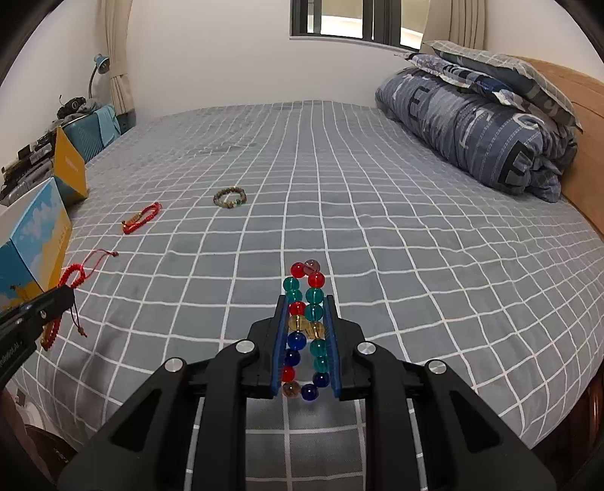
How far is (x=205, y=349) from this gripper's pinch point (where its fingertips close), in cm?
9.9

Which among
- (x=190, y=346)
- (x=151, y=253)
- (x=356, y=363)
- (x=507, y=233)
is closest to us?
(x=356, y=363)

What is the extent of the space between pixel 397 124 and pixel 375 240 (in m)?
0.88

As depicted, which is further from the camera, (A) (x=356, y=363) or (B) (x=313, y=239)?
(B) (x=313, y=239)

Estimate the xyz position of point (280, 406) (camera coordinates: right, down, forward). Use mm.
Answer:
(-19, 108, 129)

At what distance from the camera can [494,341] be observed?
16.0cm

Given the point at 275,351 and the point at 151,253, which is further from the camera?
the point at 151,253

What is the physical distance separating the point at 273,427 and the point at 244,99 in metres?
1.29

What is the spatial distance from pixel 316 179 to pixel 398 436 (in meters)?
0.42

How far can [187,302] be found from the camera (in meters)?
0.20

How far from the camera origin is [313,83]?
975 mm

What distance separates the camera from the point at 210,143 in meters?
0.67

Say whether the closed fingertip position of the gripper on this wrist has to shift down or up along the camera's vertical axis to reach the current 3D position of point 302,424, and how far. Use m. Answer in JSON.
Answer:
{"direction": "down", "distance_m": 0.080}

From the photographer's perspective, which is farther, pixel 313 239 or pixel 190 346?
pixel 313 239

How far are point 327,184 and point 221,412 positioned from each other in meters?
0.39

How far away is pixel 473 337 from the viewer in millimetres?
165

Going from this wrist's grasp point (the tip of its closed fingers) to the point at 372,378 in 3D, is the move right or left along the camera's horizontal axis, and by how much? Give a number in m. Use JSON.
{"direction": "right", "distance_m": 0.018}

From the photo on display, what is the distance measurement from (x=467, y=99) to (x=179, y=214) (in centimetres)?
80.8

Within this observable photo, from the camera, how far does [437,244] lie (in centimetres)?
27.4

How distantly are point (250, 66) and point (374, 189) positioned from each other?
103.8cm

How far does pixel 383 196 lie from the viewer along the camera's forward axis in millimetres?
368

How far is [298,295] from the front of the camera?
0.407 ft

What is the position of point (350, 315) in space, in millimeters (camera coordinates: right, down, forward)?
(36, 60, 195)

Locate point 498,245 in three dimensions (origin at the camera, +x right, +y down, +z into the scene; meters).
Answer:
(0.290, -0.002, 0.270)

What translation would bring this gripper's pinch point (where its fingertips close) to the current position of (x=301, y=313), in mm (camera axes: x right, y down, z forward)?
(-5, -2, -13)

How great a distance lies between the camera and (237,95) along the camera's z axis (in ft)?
3.24

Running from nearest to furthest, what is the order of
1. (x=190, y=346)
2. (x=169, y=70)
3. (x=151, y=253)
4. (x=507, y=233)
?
(x=190, y=346) → (x=151, y=253) → (x=507, y=233) → (x=169, y=70)
